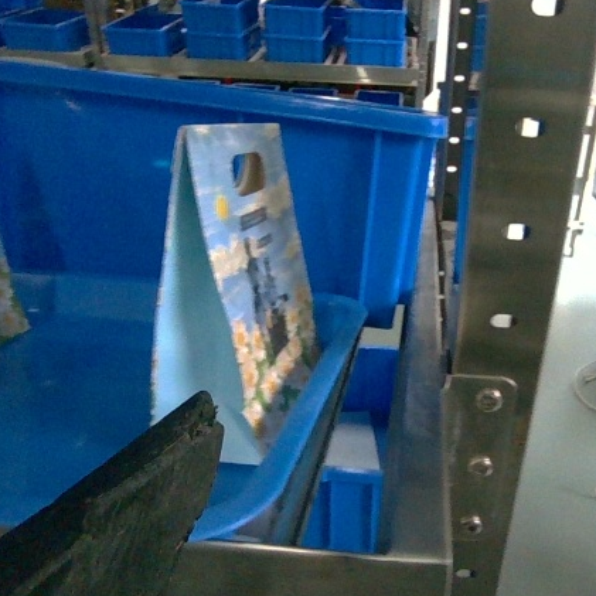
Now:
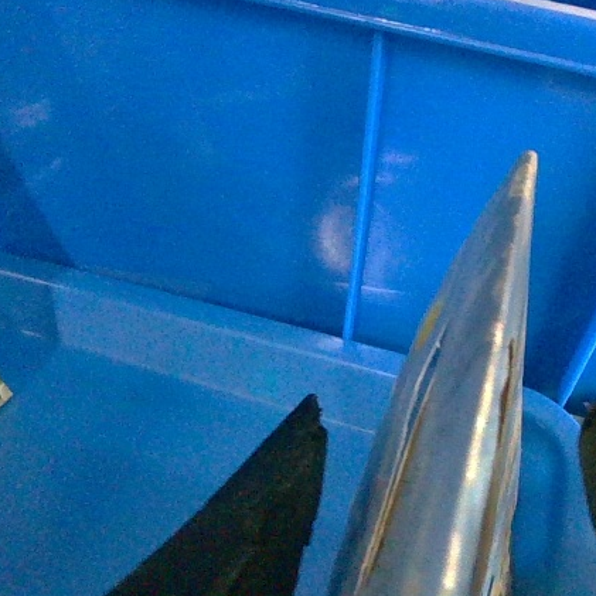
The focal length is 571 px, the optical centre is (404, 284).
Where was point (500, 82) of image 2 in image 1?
[292, 131]
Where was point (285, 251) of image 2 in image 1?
hidden
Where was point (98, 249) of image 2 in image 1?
[86, 254]
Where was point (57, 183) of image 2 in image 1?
[68, 213]
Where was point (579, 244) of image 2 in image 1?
[344, 207]
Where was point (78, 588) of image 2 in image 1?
[81, 384]
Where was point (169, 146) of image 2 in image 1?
[137, 182]
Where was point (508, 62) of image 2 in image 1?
[293, 122]
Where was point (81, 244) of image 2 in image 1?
[76, 252]
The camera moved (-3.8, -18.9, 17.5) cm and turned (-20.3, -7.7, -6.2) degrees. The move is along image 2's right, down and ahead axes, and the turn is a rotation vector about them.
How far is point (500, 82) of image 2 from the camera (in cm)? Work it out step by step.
Same point in image 1: (292, 131)
Lens distortion: small
With the camera's turn undone = (292, 131) rotated by (20.3, 7.7, 6.2) degrees = (390, -125)
Parallax in y = -125 - 82 = -207 px
Pixels from centre = -125 - 284 = -409 px
Depth = (focal length * move down - pixels from centre * move ahead) / parallax = (571 * (-18.9) - (-409) * 17.5) / (-207) = (-10791.9 - (-7157.5)) / (-207) = -3634.4 / (-207) = 17.6 cm
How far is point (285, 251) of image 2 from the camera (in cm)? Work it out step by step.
Same point in image 1: hidden, so can't triangulate
Depth ~ 23.4 cm
